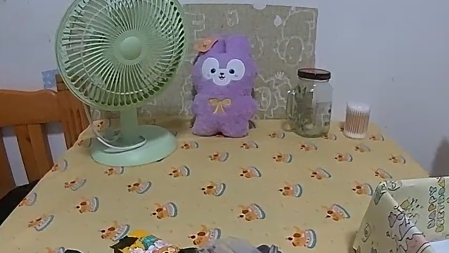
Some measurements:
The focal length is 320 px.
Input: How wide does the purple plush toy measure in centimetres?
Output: 12.5 centimeters
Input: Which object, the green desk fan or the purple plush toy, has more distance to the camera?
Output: the purple plush toy
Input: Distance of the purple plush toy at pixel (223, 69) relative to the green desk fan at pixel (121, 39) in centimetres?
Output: 27.2 centimeters
